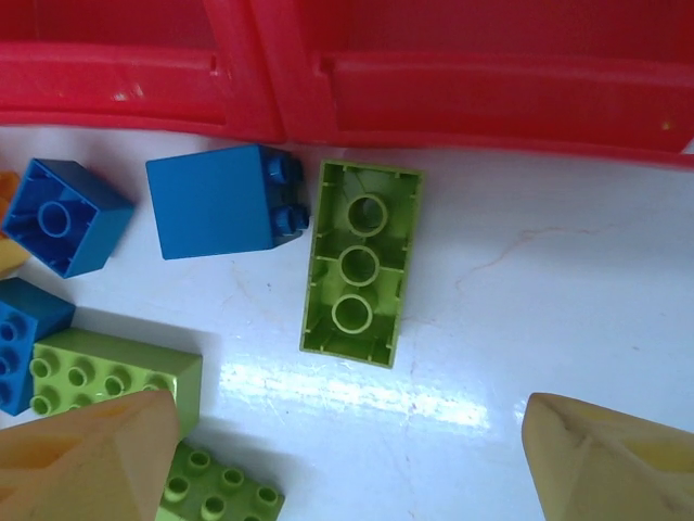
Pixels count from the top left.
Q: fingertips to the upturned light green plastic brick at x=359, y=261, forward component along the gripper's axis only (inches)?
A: About 2.2 inches
